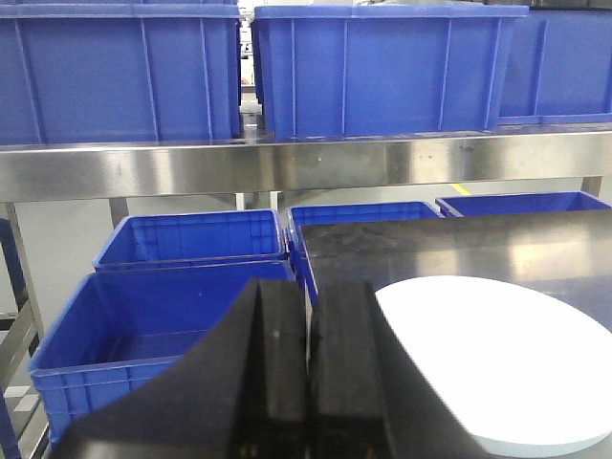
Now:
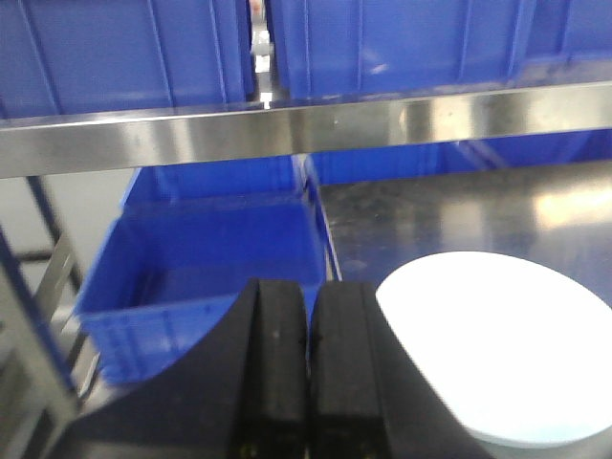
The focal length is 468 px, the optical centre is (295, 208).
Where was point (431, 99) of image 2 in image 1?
[412, 142]
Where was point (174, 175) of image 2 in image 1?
[154, 239]
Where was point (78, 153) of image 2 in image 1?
[58, 180]
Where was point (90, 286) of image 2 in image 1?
[51, 340]
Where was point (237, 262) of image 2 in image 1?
[213, 328]
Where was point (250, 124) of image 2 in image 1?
[233, 158]
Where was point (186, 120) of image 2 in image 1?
[170, 151]
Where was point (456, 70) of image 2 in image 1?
[435, 122]
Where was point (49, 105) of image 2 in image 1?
[34, 137]
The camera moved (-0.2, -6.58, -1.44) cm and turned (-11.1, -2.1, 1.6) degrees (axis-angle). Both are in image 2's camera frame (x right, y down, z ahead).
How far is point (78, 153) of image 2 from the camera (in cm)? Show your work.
In image 1: (58, 180)
Lens distortion: small
Without the rotation = (58, 180) rotated by (11.1, 2.1, -1.6) degrees = (71, 95)
Disparity in y = 95 - 153 = -58 px
Pixels from centre = 95 - 208 = -113 px
Depth = (focal length * move down - pixels from centre * move ahead) / disparity = (468 * (-6.58) - (-113) * (-1.44)) / (-58) = (-3079.44 - 162.72) / (-58) = -3242.16 / (-58) = 55.9 cm
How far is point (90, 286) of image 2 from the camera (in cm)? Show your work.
In image 1: (51, 340)
Lens distortion: small
Without the rotation = (51, 340) rotated by (11.1, 2.1, -1.6) degrees = (83, 251)
Disparity in y = 251 - 286 = -35 px
Pixels from centre = 251 - 208 = 43 px
Depth = (focal length * move down - pixels from centre * move ahead) / disparity = (468 * (-6.58) - 43 * (-1.44)) / (-35) = (-3079.44 - (-61.92)) / (-35) = -3017.52 / (-35) = 86.2 cm
